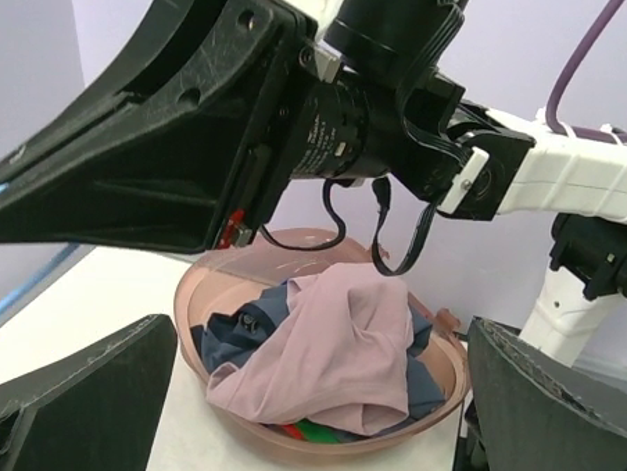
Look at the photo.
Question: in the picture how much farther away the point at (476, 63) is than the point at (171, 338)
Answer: 58.4 cm

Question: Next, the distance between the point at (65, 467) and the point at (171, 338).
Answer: 6.2 cm

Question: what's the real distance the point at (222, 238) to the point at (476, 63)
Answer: 61.2 cm

